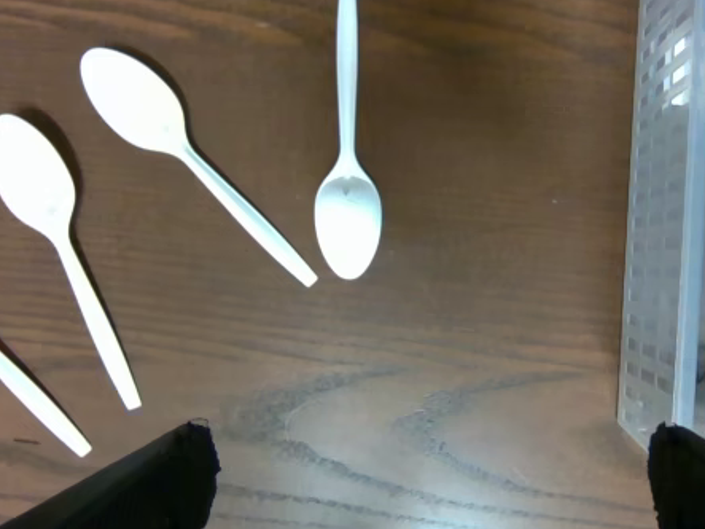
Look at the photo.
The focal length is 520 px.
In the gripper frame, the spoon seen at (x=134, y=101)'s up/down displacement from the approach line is thirty-two millimetres up.
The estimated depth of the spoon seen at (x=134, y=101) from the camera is two hundred eighty-two millimetres.
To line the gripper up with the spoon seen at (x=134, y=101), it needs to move one hundred sixty-one millimetres to the left.
